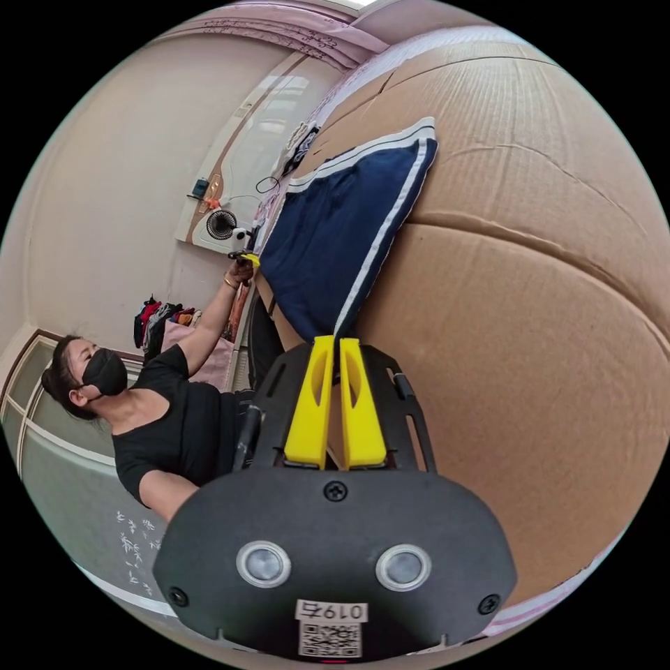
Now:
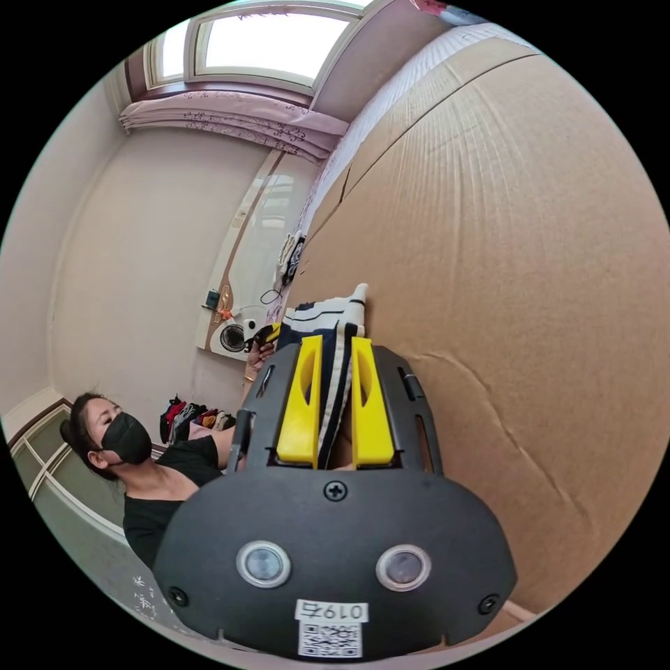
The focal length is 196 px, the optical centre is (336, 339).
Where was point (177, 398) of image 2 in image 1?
[152, 298]
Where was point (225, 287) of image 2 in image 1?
[215, 176]
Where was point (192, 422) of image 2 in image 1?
[168, 320]
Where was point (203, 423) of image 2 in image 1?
[179, 321]
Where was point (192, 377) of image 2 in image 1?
[169, 274]
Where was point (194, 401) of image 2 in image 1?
[170, 301]
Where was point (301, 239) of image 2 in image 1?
[315, 129]
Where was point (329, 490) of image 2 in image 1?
on the gripper
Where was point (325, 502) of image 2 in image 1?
on the gripper
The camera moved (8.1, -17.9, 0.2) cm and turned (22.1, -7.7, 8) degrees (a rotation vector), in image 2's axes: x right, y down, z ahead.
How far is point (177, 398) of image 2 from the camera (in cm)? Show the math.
Match in image 1: (152, 298)
Lens distortion: too large to triangulate
Estimated depth ~ 150.6 cm
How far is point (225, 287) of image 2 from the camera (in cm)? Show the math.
Match in image 1: (215, 176)
Lens distortion: too large to triangulate
Estimated depth ~ 151.2 cm
